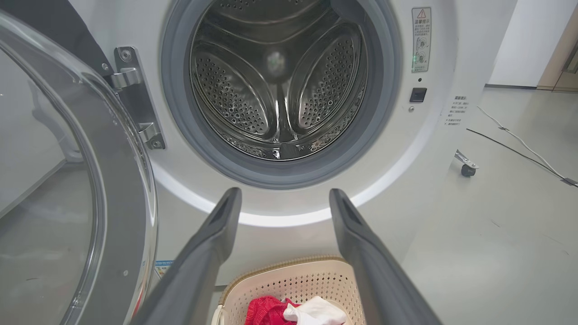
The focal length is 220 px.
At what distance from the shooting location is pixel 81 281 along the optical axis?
19.2cm

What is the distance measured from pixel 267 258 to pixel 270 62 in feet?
1.626

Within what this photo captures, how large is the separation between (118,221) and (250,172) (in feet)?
0.606

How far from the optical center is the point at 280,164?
39.2 centimetres

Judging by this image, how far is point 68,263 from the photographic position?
18.3cm

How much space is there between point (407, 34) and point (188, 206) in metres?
0.399

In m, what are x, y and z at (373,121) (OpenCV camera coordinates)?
(0.125, -0.058, 0.326)

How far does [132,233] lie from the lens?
245 mm

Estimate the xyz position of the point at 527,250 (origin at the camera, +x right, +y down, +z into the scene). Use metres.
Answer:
(0.702, 0.264, 0.618)

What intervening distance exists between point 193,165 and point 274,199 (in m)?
0.148

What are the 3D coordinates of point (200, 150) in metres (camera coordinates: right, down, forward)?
(-0.132, -0.015, 0.329)

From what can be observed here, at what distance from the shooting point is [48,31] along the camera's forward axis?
15.6cm

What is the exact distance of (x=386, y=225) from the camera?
16.81 inches

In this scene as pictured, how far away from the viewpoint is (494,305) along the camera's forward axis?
0.488m

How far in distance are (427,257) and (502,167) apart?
79.4 centimetres

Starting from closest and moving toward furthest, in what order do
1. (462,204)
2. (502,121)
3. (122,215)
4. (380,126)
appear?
(122,215)
(380,126)
(462,204)
(502,121)

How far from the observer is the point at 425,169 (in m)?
0.361

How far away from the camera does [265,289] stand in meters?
0.425

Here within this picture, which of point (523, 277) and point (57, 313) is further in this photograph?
point (523, 277)

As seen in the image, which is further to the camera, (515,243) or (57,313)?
(515,243)

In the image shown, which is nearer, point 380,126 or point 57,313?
point 57,313

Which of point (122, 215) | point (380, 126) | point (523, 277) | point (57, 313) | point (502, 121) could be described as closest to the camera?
point (57, 313)

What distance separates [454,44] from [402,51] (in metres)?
0.062
